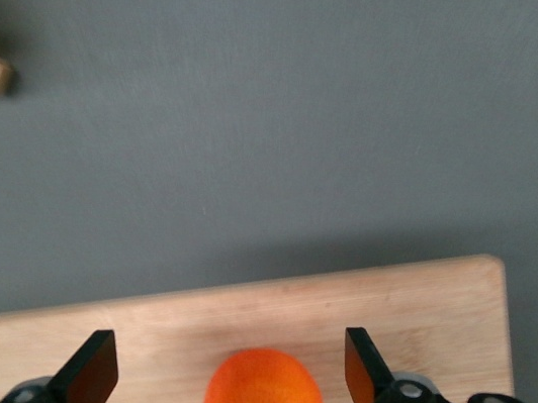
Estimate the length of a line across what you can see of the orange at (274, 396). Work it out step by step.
Actual span ≈ 6.3 cm
Endpoints: (205, 396), (321, 396)
Span in the image = 321 - 205 = 116 px
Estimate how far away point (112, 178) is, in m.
0.244
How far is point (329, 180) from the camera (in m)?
0.241
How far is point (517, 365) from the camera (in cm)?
25.0
